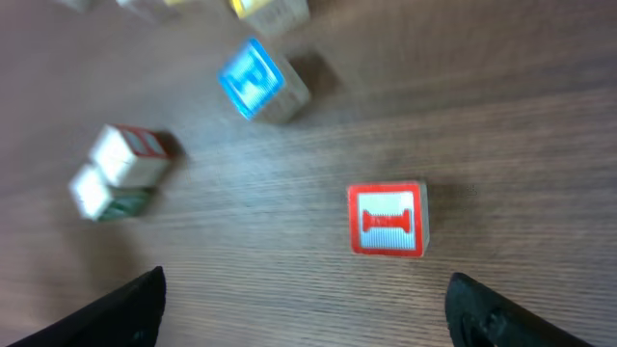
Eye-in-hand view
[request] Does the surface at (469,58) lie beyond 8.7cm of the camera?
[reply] Yes.
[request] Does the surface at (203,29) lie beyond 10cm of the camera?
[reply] Yes.
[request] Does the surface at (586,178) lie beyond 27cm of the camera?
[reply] No.
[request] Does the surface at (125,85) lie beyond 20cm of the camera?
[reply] Yes.
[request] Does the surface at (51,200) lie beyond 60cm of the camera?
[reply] No.
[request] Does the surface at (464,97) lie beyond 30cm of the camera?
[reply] No.
